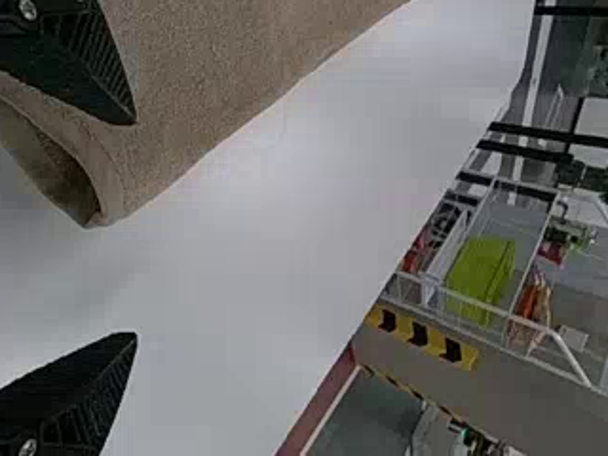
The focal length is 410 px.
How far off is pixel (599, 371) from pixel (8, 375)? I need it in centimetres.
234.9
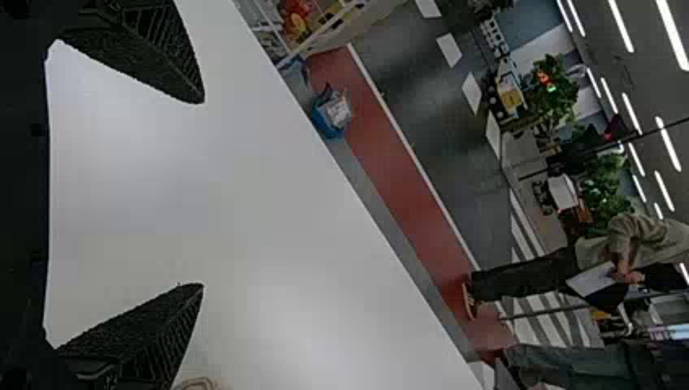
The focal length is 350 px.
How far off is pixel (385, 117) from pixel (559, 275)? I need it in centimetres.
185.2
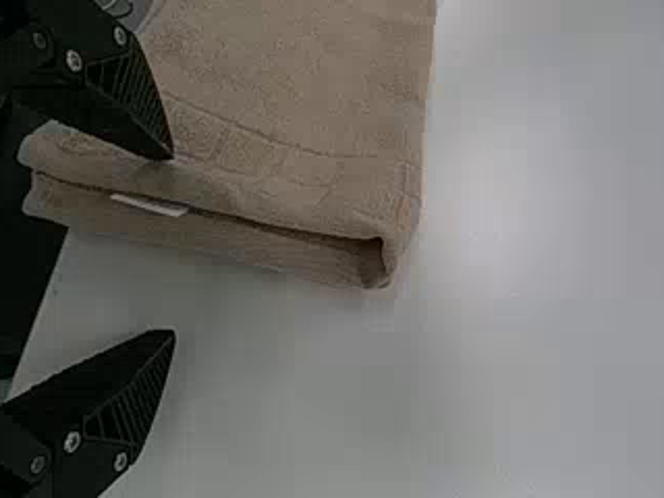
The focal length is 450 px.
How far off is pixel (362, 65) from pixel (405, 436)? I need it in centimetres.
22.2
